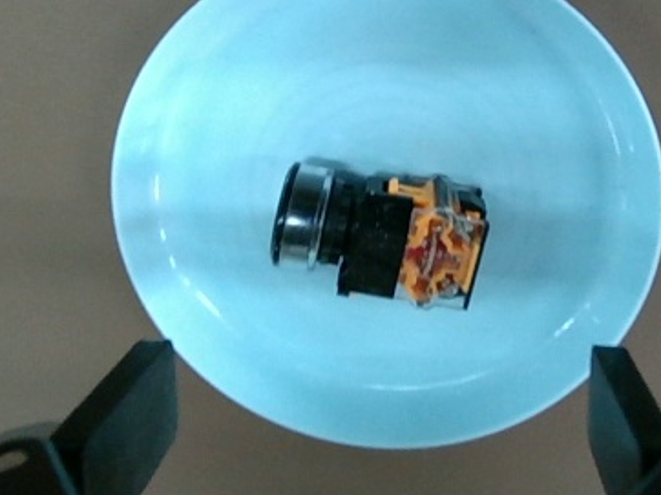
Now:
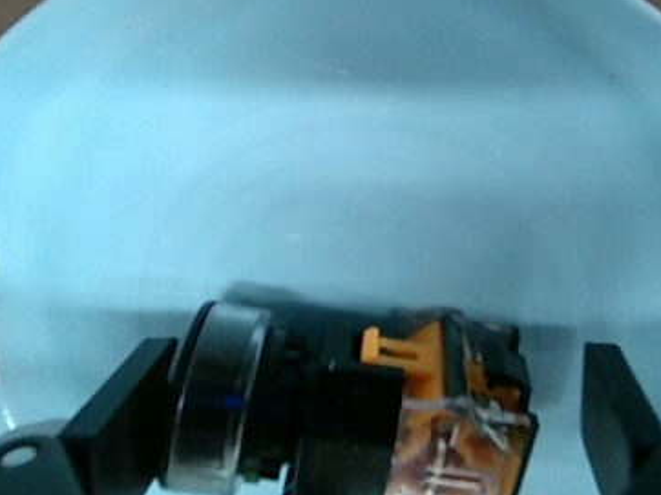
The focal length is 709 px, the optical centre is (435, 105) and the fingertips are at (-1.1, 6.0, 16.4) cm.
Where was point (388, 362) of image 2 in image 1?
[404, 194]
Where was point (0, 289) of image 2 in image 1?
[164, 165]
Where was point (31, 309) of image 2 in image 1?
[181, 175]
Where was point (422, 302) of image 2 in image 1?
[423, 168]
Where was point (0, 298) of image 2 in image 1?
[163, 170]
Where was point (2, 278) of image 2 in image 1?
[166, 159]
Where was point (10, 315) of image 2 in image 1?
[168, 179]
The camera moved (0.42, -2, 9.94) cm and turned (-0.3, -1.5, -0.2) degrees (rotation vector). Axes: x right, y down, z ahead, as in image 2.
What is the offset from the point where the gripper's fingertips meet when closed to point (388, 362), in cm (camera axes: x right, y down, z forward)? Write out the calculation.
Match in image 1: (404, 194)
Lens distortion: small
Without the rotation = (404, 194) rotated by (0.3, 1.5, 0.2) degrees = (422, 190)
Parallax in y = 190 - 362 = -172 px
Pixels from centre = 190 - 105 = 85 px
Depth = (focal length * move down - pixels from centre * move ahead) / parallax = (709 * (-2) - 85 * 9.94) / (-172) = (-1418 - 844.9) / (-172) = -2262.9 / (-172) = 13.2 cm
Right of the camera = (x - centre x) * depth / focal length = (388 - 435) * 13.2 / 709 = -0.9 cm
Down from the camera = (y - centre y) * depth / focal length = (362 - 105) * 13.2 / 709 = 4.8 cm
From the fingertips = (right, down, depth) - fingertips = (-0.9, 4.8, 13.2) - (-1.1, 6.0, 16.4) = (0.2, -1.2, -3.2) cm
Is that point where the fingertips would close? maybe
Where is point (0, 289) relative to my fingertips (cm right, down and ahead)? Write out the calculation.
Match in image 1: (164, 165)
Lens distortion: small
Without the rotation = (164, 165) rotated by (0.3, 1.5, 0.2) degrees = (185, 160)
Parallax in x = 185 - 0 = 185 px
Pixels from centre = 185 - 435 = -250 px
Depth = (focal length * move right - pixels from centre * move ahead) / parallax = (709 * 0.42 - (-250) * 9.94) / 185 = (297.78 - (-2485)) / 185 = 2782.78 / 185 = 15.0 cm
Right of the camera = (x - centre x) * depth / focal length = (0 - 435) * 15.0 / 709 = -9.2 cm
Down from the camera = (y - centre y) * depth / focal length = (289 - 105) * 15.0 / 709 = 3.9 cm
From the fingertips = (right, down, depth) - fingertips = (-9.2, 3.9, 15.0) - (-1.1, 6.0, 16.4) = (-8.1, -2.1, -1.4) cm
Is that point where the fingertips would close? no
